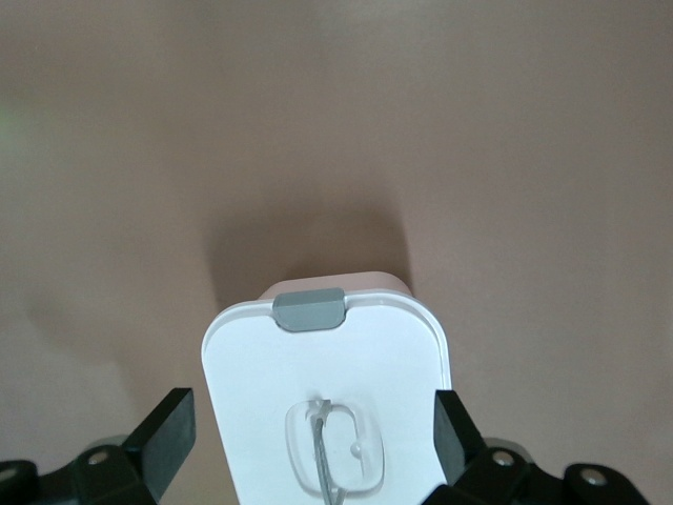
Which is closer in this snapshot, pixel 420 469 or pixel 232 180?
pixel 420 469

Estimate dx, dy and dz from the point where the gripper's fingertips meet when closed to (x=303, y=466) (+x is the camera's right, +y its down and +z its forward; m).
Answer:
(-0.028, 0.158, 0.261)

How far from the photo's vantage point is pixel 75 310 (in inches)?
22.44

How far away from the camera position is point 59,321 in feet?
1.895

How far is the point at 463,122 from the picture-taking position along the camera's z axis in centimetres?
45.2

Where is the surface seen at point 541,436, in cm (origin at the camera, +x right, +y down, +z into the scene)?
(27.7, 24.6, 55.6)

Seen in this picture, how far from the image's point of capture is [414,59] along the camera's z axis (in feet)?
1.438

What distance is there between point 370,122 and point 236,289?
10.65 inches

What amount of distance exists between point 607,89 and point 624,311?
0.860 ft

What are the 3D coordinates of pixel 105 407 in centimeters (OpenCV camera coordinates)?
(-35.6, 22.9, 61.4)

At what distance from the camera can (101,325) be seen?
573 millimetres

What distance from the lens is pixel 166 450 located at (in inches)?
5.06

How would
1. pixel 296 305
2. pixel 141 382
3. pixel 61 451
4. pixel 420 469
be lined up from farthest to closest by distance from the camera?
1. pixel 61 451
2. pixel 141 382
3. pixel 420 469
4. pixel 296 305

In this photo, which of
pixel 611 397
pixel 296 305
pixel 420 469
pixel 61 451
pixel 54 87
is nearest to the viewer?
pixel 296 305

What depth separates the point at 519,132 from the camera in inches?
17.68

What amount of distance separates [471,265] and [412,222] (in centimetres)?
9.1

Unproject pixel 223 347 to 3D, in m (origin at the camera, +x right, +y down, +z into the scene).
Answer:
(-0.110, 0.086, 0.385)

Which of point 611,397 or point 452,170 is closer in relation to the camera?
point 452,170

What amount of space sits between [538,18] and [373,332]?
0.363 meters

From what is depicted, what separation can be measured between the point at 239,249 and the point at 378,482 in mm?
312

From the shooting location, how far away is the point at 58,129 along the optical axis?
1.634ft

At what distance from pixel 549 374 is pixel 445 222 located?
0.813 feet

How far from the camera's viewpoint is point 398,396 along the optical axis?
386mm

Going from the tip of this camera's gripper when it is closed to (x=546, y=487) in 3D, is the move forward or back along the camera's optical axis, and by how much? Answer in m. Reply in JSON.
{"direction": "back", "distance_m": 0.065}

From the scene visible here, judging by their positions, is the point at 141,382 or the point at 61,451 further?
the point at 61,451

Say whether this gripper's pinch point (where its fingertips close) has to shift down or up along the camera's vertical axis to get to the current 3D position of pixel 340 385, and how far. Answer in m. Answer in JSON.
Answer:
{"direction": "down", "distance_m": 0.060}

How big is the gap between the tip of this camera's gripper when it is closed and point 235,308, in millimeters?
235
